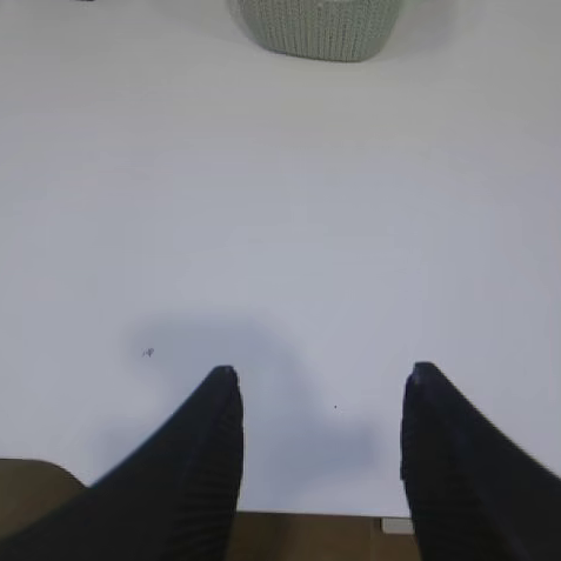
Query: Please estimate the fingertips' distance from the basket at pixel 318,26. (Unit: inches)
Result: approximately 16.1 in
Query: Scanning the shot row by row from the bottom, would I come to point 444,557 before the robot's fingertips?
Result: yes
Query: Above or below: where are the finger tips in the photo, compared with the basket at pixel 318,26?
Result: below
